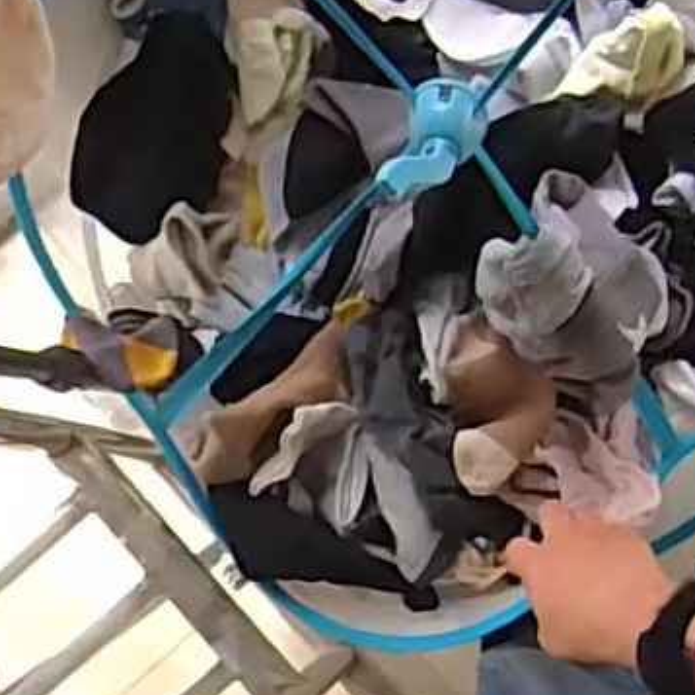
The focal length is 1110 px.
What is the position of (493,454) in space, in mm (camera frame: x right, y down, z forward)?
(93, 68, 701)

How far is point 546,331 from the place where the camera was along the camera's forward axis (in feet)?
1.95

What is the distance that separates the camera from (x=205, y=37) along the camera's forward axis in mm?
859

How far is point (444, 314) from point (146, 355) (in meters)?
0.21

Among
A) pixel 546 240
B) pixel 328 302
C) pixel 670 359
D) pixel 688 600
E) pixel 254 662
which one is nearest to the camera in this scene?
pixel 688 600

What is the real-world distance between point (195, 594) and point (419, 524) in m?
0.31

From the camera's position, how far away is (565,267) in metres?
0.57

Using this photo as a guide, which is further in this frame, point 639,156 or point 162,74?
point 162,74

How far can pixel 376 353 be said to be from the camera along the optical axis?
0.76m

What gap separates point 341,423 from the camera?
0.78 metres

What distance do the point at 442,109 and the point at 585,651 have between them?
27.3 centimetres

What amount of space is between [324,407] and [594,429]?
184 millimetres

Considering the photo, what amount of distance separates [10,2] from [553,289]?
0.34m

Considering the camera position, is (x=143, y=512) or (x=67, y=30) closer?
(x=67, y=30)

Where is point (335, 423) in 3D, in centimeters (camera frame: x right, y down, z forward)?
(-0.7, 5.3, 77.3)

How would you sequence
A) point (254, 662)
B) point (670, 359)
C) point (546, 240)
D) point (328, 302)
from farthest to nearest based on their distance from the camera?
point (254, 662)
point (328, 302)
point (670, 359)
point (546, 240)

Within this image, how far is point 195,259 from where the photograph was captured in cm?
82.6

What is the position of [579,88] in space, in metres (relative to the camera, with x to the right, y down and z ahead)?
(0.156, -0.174, 0.745)

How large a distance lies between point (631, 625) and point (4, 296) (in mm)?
1178

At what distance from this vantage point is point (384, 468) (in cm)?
76.0

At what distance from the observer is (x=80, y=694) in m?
1.34

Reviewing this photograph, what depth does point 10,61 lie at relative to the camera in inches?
11.83

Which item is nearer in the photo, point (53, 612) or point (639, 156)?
point (639, 156)
